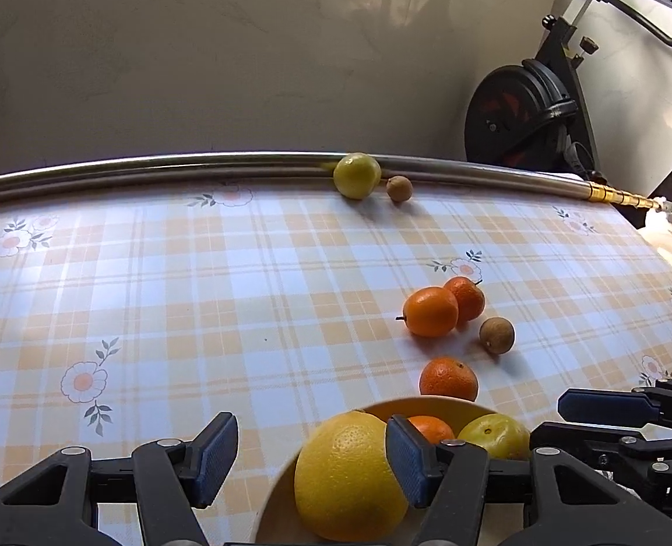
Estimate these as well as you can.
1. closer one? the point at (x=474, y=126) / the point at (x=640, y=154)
the point at (x=640, y=154)
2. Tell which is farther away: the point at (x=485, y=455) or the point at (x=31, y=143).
the point at (x=31, y=143)
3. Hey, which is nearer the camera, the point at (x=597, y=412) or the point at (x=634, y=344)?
the point at (x=597, y=412)
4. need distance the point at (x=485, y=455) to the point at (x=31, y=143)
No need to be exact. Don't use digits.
one hundred fifty-six centimetres
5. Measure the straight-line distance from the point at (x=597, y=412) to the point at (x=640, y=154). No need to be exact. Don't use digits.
one hundred thirty centimetres
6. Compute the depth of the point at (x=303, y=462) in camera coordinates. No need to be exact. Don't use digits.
eighteen centimetres
